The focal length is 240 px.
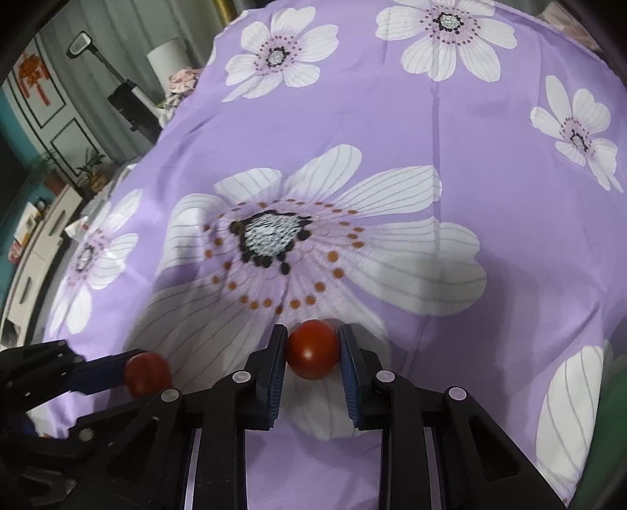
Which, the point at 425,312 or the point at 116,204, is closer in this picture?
the point at 425,312

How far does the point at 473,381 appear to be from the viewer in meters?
0.090

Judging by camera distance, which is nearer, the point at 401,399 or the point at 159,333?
the point at 401,399

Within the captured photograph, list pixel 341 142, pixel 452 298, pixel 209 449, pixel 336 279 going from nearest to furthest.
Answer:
pixel 209 449 < pixel 452 298 < pixel 336 279 < pixel 341 142

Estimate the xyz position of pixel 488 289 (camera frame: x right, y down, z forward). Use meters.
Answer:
(0.086, 0.010, 0.095)

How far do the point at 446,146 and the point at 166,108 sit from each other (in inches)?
25.95

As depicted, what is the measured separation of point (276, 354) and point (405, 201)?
13.0cm

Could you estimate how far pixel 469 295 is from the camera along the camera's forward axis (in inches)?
3.80

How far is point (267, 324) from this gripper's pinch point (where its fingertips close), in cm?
2.8

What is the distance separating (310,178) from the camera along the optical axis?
191mm

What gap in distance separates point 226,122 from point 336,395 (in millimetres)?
367

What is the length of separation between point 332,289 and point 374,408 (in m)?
0.067

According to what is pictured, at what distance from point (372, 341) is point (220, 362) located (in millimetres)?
89

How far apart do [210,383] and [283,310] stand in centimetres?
6.4

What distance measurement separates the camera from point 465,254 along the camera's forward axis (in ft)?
0.360

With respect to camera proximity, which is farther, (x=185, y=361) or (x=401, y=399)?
(x=185, y=361)

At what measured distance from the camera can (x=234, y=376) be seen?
0.077m

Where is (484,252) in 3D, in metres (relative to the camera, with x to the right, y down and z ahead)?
(0.099, -0.009, 0.113)

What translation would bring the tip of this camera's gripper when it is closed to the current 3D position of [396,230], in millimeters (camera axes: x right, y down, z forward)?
(47, -58, 1)

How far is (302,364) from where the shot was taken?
103 millimetres

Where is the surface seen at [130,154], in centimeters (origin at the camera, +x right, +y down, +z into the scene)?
(-152.4, -96.1, 143.1)

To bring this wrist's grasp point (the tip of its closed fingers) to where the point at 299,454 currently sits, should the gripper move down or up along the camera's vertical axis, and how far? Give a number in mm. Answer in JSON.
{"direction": "down", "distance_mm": 60}

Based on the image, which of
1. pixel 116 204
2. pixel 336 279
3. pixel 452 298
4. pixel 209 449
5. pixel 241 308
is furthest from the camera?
pixel 116 204

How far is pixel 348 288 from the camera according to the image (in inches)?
4.74

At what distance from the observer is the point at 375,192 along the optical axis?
0.168m

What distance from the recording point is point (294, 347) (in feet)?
0.347

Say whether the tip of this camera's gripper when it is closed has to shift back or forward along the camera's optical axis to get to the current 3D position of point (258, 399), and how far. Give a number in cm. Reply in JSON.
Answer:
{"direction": "back", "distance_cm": 5.8}
